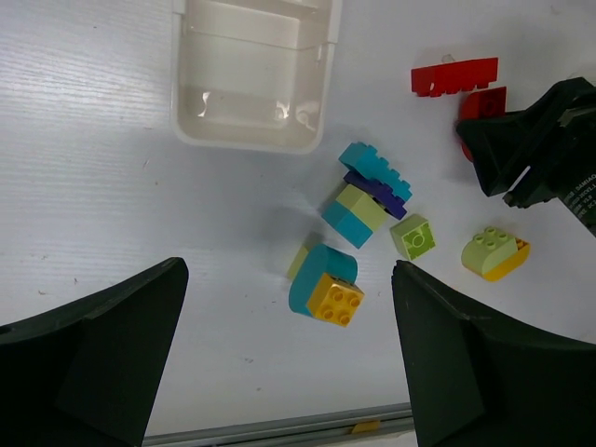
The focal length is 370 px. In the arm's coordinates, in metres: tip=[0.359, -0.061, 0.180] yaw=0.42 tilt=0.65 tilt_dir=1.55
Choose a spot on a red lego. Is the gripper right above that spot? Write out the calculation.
Red lego: pixel (452, 78)
Where the gripper would land: (227, 188)
Offset right in the picture ≈ 0.181 m
Offset up in the picture ≈ 0.088 m
Picture right, in the arm's axes = (cos(yaw), sin(yaw)) = (cos(0.42), sin(0.42)) = (0.913, 0.408)
Picture up, in the arm's axes = (-sin(yaw), cos(yaw)) = (-0.408, 0.913)
Move = offset right × picture right + offset up × picture up = 0.181 × (0.913, 0.408) + 0.088 × (-0.408, 0.913) = (0.129, 0.154) m
New position = tip + move = (0.359, -0.061) + (0.129, 0.154) = (0.488, 0.093) m
Length of the move = √(0.129² + 0.154²) = 0.201 m
Lined up (within 0.02 m)? 0.201 ≥ 0.02, so no
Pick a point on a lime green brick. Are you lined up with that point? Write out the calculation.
Lime green brick: pixel (413, 237)
Where the gripper would land: (227, 188)
Offset right in the picture ≈ 0.171 m
Offset up in the picture ≈ -0.052 m
Picture right, in the arm's axes = (cos(yaw), sin(yaw)) = (cos(0.42), sin(0.42)) = (0.913, 0.408)
Picture up, in the arm's axes = (-sin(yaw), cos(yaw)) = (-0.408, 0.913)
Move = offset right × picture right + offset up × picture up = 0.171 × (0.913, 0.408) + (-0.052) × (-0.408, 0.913) = (0.177, 0.022) m
New position = tip + move = (0.359, -0.061) + (0.177, 0.022) = (0.536, -0.039) m
Length of the move = √(0.177² + 0.022²) = 0.178 m
Lined up (within 0.02 m)? 0.178 ≥ 0.02, so no
